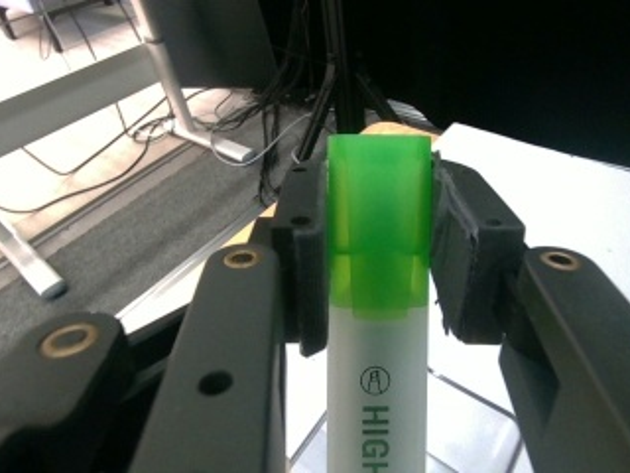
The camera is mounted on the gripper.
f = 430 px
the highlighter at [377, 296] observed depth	3.4 inches
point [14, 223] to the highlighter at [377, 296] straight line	72.7 inches
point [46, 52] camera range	87.1 inches
